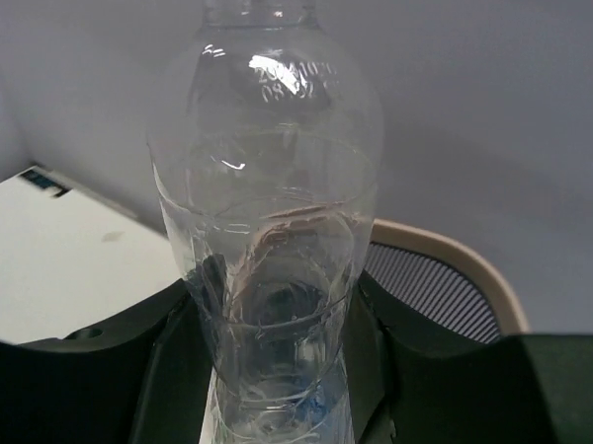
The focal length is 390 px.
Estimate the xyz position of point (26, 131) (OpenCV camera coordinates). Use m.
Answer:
(-0.550, -0.184, 0.783)

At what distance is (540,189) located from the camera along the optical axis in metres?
0.40

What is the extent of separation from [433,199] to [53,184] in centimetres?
72.2

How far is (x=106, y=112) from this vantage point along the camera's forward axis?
63.3 centimetres

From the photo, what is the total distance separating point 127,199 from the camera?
0.75 meters

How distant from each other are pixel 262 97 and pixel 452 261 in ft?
0.95

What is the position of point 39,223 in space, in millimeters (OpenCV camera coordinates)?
(-465, 3, 694)

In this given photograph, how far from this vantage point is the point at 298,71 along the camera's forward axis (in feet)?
1.45

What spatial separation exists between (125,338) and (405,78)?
0.39m

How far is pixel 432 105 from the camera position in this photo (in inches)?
15.73

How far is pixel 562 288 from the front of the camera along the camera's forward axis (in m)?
0.45

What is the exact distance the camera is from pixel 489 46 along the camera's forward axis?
35.0cm

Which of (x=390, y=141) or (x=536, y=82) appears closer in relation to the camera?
(x=536, y=82)

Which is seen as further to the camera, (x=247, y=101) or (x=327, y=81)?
(x=247, y=101)

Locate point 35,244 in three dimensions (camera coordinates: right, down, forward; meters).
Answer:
(-0.450, 0.038, 0.661)

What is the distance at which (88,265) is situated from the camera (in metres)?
0.65

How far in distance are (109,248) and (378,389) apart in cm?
69.0

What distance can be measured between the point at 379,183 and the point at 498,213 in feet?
0.46

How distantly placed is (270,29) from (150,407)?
17.29 inches

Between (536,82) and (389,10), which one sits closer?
(536,82)

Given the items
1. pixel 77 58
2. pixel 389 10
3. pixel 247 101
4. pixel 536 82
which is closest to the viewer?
pixel 536 82

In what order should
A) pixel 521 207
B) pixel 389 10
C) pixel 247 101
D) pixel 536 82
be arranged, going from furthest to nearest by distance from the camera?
pixel 247 101
pixel 521 207
pixel 389 10
pixel 536 82

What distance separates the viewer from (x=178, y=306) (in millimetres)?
96
